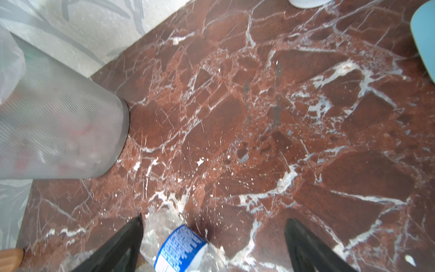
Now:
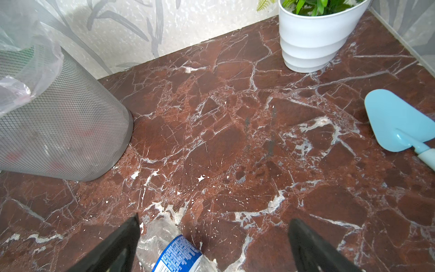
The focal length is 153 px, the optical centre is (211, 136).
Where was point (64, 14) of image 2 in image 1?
[37, 8]
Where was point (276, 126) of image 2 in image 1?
[282, 86]
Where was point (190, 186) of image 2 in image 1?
[189, 171]
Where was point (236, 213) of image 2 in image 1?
[240, 197]
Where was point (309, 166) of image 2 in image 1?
[328, 130]
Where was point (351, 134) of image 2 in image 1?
[389, 77]
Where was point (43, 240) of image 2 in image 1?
[72, 234]
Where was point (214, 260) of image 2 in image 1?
[221, 247]
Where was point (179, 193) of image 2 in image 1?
[179, 180]
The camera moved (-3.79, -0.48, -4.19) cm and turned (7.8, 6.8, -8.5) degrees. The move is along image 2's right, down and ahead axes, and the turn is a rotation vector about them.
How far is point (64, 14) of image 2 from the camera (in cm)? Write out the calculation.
Same point in image 1: (37, 8)
Lens distortion: small, but non-square pixels can throw off triangulation
Depth ≈ 42.5 cm
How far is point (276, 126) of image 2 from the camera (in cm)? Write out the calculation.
Same point in image 1: (282, 86)
Lens distortion: small
With the camera's turn undone = (282, 86) rotated by (-7.8, -6.8, 8.5) degrees = (264, 119)
Parallax in x = 264 - 276 = -12 px
Pixels from centre = 264 - 211 = 53 px
Depth = (focal length * move right - pixels from centre * move ahead) / parallax = (153 * (-3.79) - 53 * (-4.19)) / (-12) = (-579.87 - (-222.07)) / (-12) = -357.8 / (-12) = 29.8 cm
